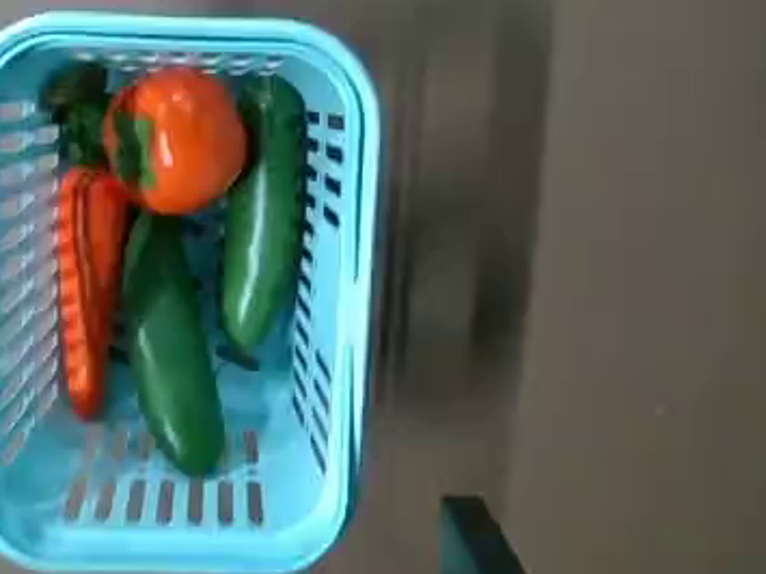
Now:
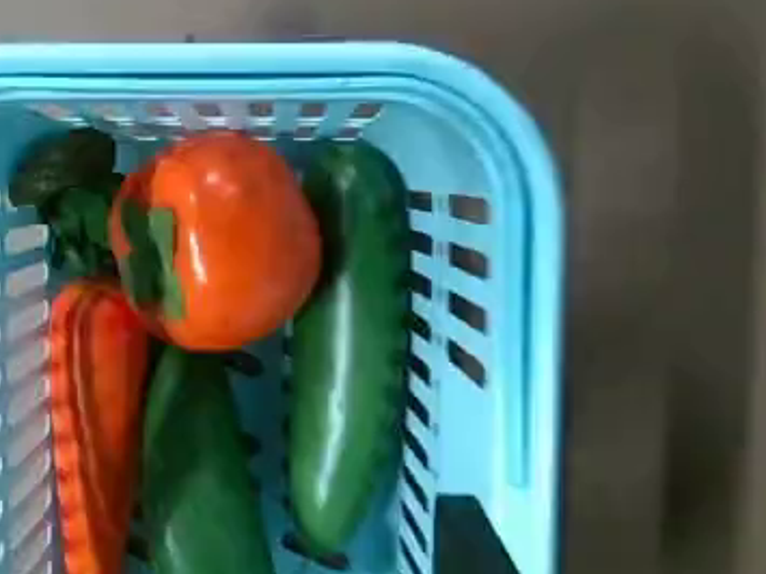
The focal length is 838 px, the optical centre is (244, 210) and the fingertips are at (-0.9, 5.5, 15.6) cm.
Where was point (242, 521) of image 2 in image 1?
[191, 325]
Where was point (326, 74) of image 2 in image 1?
[249, 39]
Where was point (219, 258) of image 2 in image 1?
[179, 150]
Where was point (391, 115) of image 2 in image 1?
[289, 63]
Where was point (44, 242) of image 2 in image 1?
[56, 137]
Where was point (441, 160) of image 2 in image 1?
[321, 91]
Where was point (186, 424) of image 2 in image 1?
[152, 265]
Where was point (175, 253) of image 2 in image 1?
[151, 146]
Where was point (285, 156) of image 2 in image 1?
[225, 84]
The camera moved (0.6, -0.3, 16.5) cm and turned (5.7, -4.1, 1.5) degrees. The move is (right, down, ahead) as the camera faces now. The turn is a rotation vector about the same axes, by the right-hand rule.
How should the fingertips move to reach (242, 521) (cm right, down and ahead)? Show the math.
Match in image 1: (191, 325)
Lens distortion: small
With the camera's turn undone = (191, 325) rotated by (-5.7, 4.1, -1.5) degrees = (255, 412)
Parallax in y = 412 - 521 = -109 px
Pixels from centre = 412 - 210 = 202 px
Depth = (focal length × move down - pixels from centre × move ahead) / parallax = (838 × (-0.3) - 202 × 16.5) / (-109) = (-251.4 - 3333) / (-109) = -3584.4 / (-109) = 32.9 cm
Right of the camera = (x - centre x) × depth / focal length = (242 - 244) × 32.9 / 838 = -0.1 cm
Down from the camera = (y - centre y) × depth / focal length = (521 - 210) × 32.9 / 838 = 12.2 cm
From the fingertips = (right, down, depth) - fingertips = (-0.1, 12.2, 32.9) - (-0.9, 5.5, 15.6) = (0.8, 6.7, 17.3) cm
Between the fingers? no
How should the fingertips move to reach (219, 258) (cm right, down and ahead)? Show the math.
Match in image 1: (179, 150)
Lens distortion: small, but the shift is too small to rely on once the turn is undone
Depth by eye ≈ 29.7 cm
Right of the camera = (x - centre x) × depth / focal length = (219 - 244) × 29.7 / 838 = -0.9 cm
Down from the camera = (y - centre y) × depth / focal length = (258 - 210) × 29.7 / 838 = 1.7 cm
From the fingertips = (right, down, depth) - fingertips = (-0.9, 1.7, 29.7) - (-0.9, 5.5, 15.6) = (0.0, -3.8, 14.1) cm
Between the fingers? no
